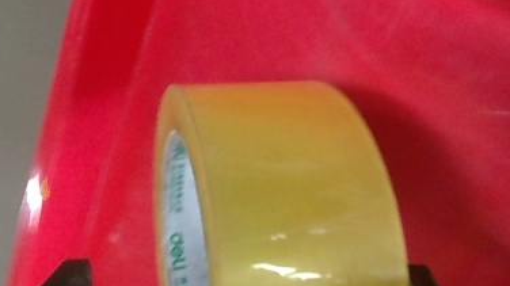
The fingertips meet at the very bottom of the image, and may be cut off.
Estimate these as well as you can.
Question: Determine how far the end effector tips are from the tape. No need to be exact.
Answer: 5 cm

